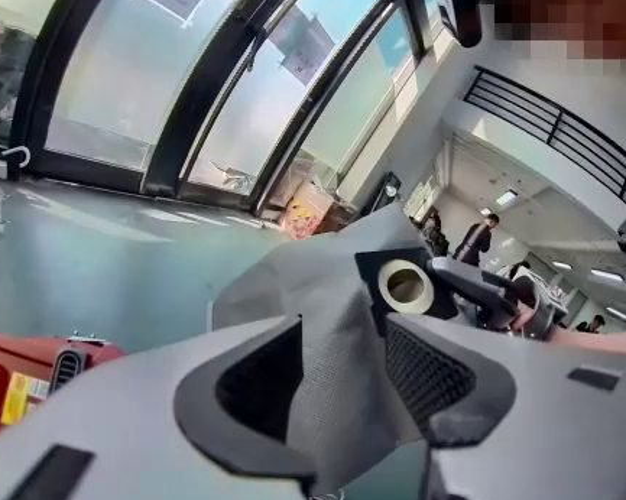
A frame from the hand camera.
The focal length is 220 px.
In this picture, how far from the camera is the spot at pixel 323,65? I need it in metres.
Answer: It's roughly 1.24 metres from the lens.
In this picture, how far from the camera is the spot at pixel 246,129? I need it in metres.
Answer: It's roughly 1.28 metres from the lens.
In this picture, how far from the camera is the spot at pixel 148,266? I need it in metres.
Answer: It's roughly 0.81 metres from the lens.
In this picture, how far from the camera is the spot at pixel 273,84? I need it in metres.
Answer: It's roughly 1.16 metres from the lens.
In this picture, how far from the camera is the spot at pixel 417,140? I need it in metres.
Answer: It's roughly 2.44 metres from the lens.
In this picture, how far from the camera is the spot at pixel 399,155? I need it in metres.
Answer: It's roughly 2.36 metres from the lens.
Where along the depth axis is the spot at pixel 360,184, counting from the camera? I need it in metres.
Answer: 2.23 metres.
